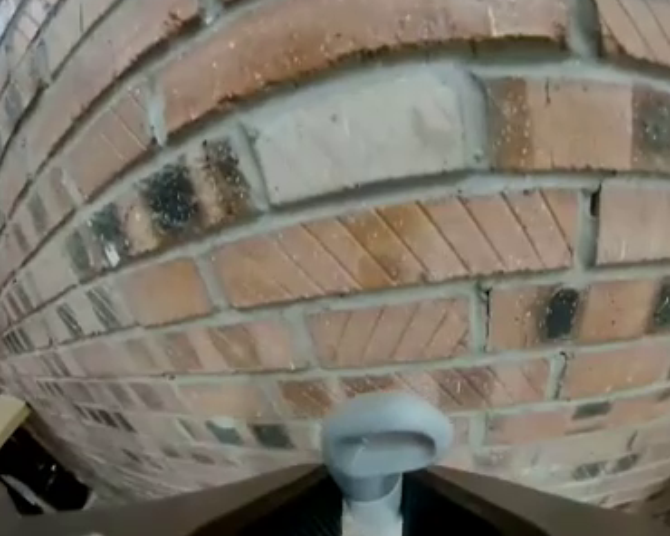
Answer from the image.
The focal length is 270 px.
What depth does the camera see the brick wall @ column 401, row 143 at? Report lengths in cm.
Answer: Around 13.7 centimetres
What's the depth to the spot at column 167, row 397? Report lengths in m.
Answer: Around 0.285 metres
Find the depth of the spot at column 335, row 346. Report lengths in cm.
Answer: Around 19.5 centimetres
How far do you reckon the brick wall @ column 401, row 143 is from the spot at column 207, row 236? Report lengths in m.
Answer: Around 0.134 metres
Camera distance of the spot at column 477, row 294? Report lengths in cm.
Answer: Around 15.4 centimetres
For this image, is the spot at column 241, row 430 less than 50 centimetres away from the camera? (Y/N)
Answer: Y
